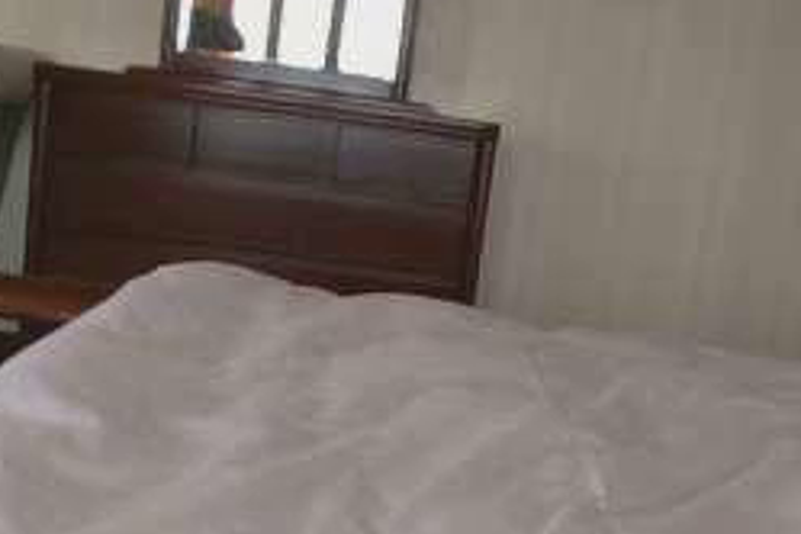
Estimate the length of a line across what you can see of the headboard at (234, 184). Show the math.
True size ≈ 112.6 cm
Opposite edges: (34, 172), (487, 200)
Size in pixels = sqrt((487 - 34)^2 + (200 - 172)^2) = 454 px
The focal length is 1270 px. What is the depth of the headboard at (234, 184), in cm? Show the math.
Distance from the camera = focal length * true size / size in pixels = 1270 * 112.6 / 454 = 315.0 cm
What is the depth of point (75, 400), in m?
0.948
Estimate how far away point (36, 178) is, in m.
3.125
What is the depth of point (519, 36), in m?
3.585
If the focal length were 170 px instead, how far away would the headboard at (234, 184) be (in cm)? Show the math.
Distance from the camera = focal length * true size / size in pixels = 170 * 112.6 / 454 = 42.2 cm
